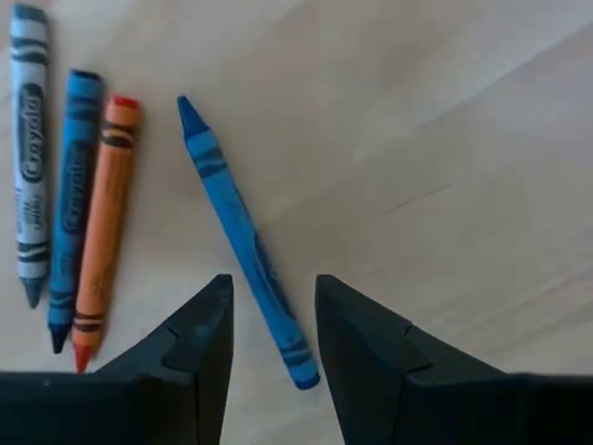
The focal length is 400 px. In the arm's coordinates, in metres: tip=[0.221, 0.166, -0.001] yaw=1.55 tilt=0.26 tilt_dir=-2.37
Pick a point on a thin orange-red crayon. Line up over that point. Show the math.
Thin orange-red crayon: pixel (122, 109)
Where the gripper would land: (281, 287)
Offset right in the picture: about -0.044 m
Offset up in the picture: about 0.051 m
Picture right, in the arm's axes = (cos(yaw), sin(yaw)) = (cos(1.55), sin(1.55)) = (0.021, 1.000)
Picture up, in the arm's axes = (-sin(yaw), cos(yaw)) = (-1.000, 0.021)
Move = offset right * picture right + offset up * picture up = -0.044 * (0.021, 1.000) + 0.051 * (-1.000, 0.021) = (-0.052, -0.043) m
New position = tip + move = (0.221, 0.166) + (-0.052, -0.043) = (0.169, 0.123) m
Distance to move = sqrt((-0.052)^2 + (-0.043)^2) = 0.067 m
Lined up before moving (within 0.02 m)? 0.067 >= 0.02, so no
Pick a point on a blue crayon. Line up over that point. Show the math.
Blue crayon: pixel (199, 137)
Where the gripper would land: (281, 287)
Offset right in the picture: about -0.022 m
Offset up in the picture: about 0.043 m
Picture right, in the arm's axes = (cos(yaw), sin(yaw)) = (cos(1.55), sin(1.55)) = (0.021, 1.000)
Picture up, in the arm's axes = (-sin(yaw), cos(yaw)) = (-1.000, 0.021)
Move = offset right * picture right + offset up * picture up = -0.022 * (0.021, 1.000) + 0.043 * (-1.000, 0.021) = (-0.043, -0.021) m
New position = tip + move = (0.221, 0.166) + (-0.043, -0.021) = (0.178, 0.145) m
Distance to move = sqrt((-0.043)^2 + (-0.021)^2) = 0.048 m
Lined up before moving (within 0.02 m)? 0.048 >= 0.02, so no
